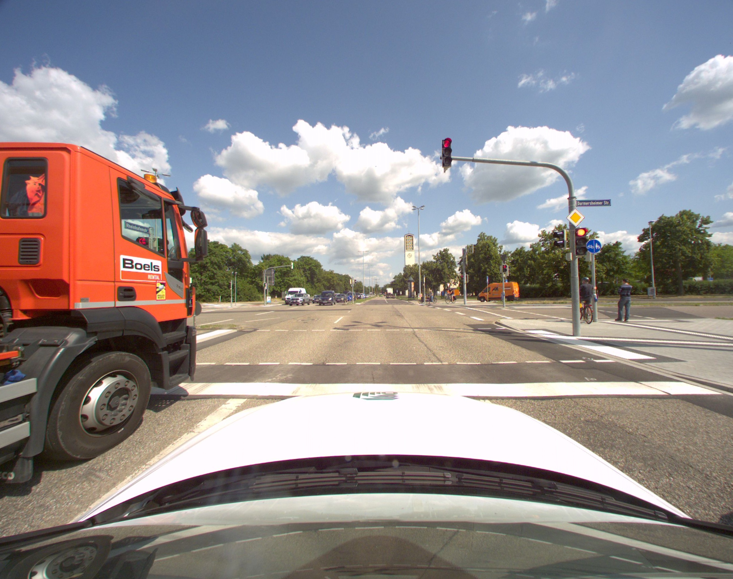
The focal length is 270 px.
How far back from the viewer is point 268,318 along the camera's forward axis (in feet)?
50.6

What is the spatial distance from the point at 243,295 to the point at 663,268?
65.2m

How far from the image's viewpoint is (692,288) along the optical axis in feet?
119

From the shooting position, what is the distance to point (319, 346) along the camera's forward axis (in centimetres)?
741

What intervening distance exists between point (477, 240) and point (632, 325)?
49092 mm

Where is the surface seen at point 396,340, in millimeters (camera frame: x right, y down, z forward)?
(754, 1549, 8155)

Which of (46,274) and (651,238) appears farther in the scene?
(651,238)

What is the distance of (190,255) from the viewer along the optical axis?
3890 millimetres

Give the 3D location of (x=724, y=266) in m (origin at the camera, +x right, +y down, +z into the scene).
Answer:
(78.83, -4.76, 61.28)

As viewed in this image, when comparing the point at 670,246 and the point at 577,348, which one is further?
the point at 670,246

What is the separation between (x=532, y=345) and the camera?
712cm

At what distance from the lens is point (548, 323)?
11.2 metres

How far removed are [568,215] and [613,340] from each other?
3.75 m

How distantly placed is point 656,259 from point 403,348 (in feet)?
133

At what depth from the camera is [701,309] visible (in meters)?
14.7

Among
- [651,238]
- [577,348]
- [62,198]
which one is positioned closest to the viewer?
[62,198]

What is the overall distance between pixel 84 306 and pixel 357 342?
6.00 m

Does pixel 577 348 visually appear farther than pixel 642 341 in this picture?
No

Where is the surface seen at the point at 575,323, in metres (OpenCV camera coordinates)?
(8.22, 1.40, 11.04)

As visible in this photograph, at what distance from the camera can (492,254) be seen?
2075 inches

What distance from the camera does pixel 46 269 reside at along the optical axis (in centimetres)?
238

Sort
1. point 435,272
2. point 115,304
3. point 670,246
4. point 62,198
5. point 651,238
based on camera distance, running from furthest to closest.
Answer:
point 435,272 > point 651,238 > point 670,246 > point 115,304 > point 62,198

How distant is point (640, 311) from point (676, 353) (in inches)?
468
